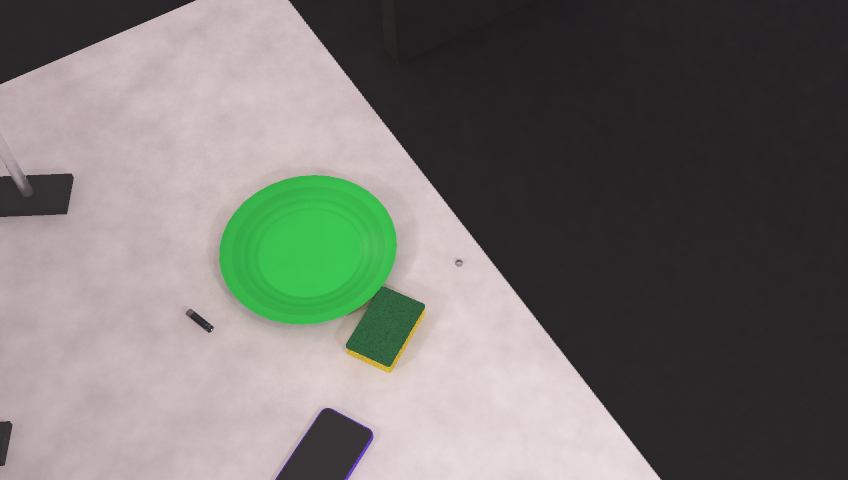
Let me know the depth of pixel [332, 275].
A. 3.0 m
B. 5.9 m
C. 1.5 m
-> C
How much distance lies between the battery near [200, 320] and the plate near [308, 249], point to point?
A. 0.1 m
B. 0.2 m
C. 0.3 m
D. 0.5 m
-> B
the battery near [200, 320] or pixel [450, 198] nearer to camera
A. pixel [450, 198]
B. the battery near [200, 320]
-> B
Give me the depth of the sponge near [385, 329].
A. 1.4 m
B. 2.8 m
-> A
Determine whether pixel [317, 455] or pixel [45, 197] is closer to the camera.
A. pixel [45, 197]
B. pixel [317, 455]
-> B
